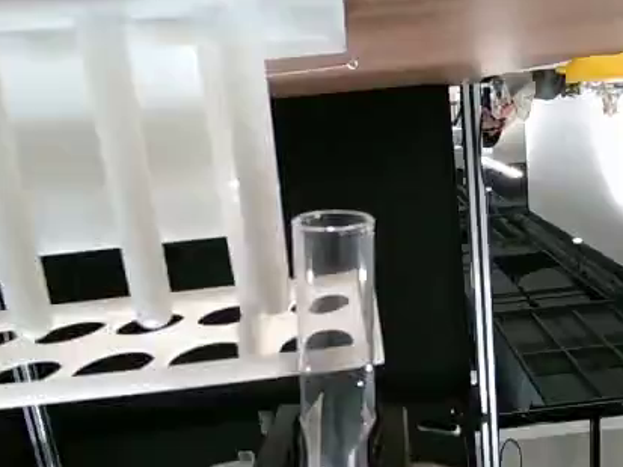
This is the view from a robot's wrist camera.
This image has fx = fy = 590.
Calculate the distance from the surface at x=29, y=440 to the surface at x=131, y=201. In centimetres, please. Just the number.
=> 166.8
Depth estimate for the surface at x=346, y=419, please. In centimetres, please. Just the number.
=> 13.5
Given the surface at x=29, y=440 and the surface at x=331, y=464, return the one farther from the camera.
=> surface at x=29, y=440
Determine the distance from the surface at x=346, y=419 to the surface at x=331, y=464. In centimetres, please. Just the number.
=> 1.2
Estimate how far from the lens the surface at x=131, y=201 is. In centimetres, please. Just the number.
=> 12.8
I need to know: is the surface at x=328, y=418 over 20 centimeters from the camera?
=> Nope.
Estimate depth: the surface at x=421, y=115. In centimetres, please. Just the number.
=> 136.3
